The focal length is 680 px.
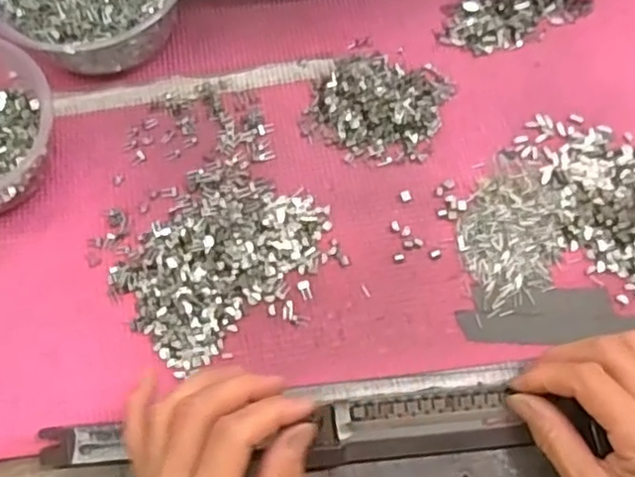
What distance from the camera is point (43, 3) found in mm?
444

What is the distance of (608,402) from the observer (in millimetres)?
312

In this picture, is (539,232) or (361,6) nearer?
(539,232)

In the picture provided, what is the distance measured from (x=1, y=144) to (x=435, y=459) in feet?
1.030

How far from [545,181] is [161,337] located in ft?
0.827

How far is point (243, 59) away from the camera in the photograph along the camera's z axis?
1.547ft

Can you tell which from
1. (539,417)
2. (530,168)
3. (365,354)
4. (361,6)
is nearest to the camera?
(539,417)

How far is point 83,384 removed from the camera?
0.383 m

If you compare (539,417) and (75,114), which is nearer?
(539,417)

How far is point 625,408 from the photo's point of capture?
308mm

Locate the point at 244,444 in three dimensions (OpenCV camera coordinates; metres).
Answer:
(-0.033, 0.092, 0.298)

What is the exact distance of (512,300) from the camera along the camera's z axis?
15.63 inches

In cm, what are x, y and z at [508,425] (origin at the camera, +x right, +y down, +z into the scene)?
(10.3, 10.1, 36.3)

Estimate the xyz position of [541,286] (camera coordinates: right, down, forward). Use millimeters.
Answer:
(132, 28, 400)

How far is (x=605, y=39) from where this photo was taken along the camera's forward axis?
0.472 meters

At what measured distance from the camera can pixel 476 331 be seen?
39.2 centimetres

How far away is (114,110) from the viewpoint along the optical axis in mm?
455

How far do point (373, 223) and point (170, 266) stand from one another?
4.95 inches

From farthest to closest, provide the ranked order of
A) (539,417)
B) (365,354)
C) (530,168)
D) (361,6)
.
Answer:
1. (361,6)
2. (530,168)
3. (365,354)
4. (539,417)

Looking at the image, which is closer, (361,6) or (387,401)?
(387,401)

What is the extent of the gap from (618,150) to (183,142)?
0.279m

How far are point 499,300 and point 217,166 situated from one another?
0.193 metres

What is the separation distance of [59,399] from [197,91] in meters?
0.216
